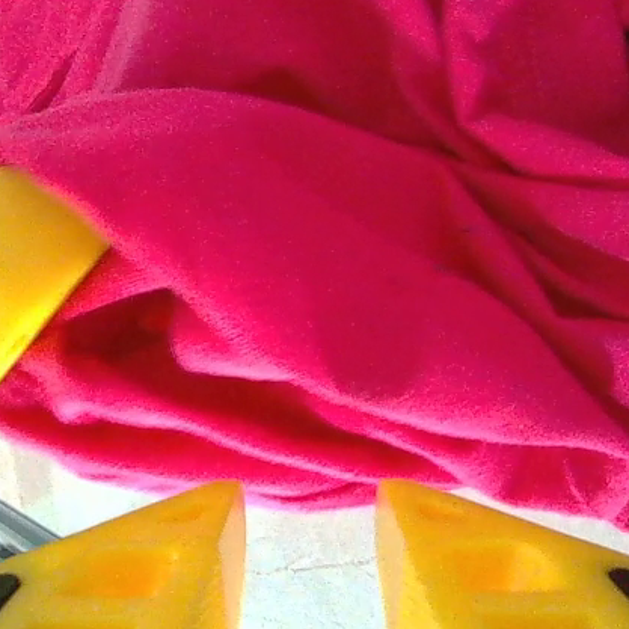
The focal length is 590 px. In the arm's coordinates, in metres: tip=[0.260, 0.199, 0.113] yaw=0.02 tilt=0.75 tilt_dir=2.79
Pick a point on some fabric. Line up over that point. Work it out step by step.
Fabric: pixel (281, 73)
Going straight down, the gripper lands at: (423, 432)
Error right in the image ≈ -0.057 m
Error up in the image ≈ 0.076 m
Image right, in the arm's axes = (cos(yaw), sin(yaw)) = (cos(0.02), sin(0.02)) = (1.000, 0.020)
Image up, in the arm's axes = (-sin(yaw), cos(yaw)) = (-0.020, 1.000)
Move = error right · image right + error up · image up = -0.057 · (1.000, 0.020) + 0.076 · (-0.020, 1.000) = (-0.059, 0.075) m
Goal = tip + move = (0.260, 0.199) + (-0.059, 0.075) = (0.201, 0.274) m
Distance to move = √((-0.059)² + 0.075²) = 0.095 m
Lined up to begin with (within 0.02 m)? 0.095 ≥ 0.02, so no
